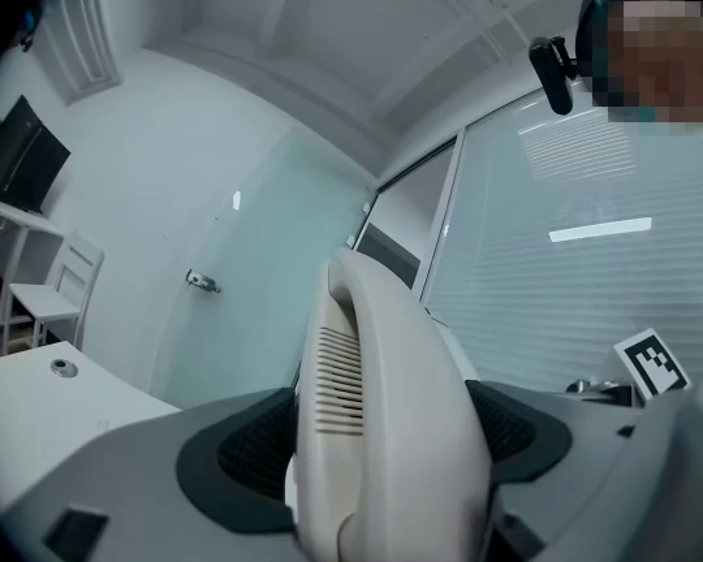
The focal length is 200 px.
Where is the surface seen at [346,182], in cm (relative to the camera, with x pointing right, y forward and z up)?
(-5.0, 150.7, 79.9)

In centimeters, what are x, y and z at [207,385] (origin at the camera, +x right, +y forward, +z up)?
(-90.4, 100.6, -63.4)

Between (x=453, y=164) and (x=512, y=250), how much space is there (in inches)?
23.99

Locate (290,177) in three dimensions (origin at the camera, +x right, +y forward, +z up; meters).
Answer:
(-0.447, 1.313, 0.741)

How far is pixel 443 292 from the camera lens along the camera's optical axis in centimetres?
55.0

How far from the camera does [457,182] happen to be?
0.71 meters

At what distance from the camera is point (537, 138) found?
1.373 ft

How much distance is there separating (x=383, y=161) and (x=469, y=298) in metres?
1.86

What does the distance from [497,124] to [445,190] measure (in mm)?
456

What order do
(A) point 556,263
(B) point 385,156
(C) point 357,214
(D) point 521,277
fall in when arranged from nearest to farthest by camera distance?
(A) point 556,263, (D) point 521,277, (C) point 357,214, (B) point 385,156

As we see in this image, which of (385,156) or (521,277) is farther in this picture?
(385,156)

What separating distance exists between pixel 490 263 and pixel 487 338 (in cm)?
20.8

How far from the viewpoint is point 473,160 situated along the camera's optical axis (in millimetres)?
676

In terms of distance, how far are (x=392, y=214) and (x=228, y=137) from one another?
1.56m

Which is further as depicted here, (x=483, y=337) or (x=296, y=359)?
(x=296, y=359)

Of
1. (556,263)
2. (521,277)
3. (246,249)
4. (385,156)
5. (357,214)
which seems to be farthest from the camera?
(385,156)

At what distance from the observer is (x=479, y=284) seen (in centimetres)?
45.5

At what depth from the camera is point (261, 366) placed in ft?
3.83

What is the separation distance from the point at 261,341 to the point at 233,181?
1054mm

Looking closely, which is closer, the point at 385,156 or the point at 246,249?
the point at 246,249

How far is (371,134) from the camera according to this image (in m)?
1.83

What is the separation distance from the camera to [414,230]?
6.666ft

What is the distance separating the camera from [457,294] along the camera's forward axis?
50.2 centimetres
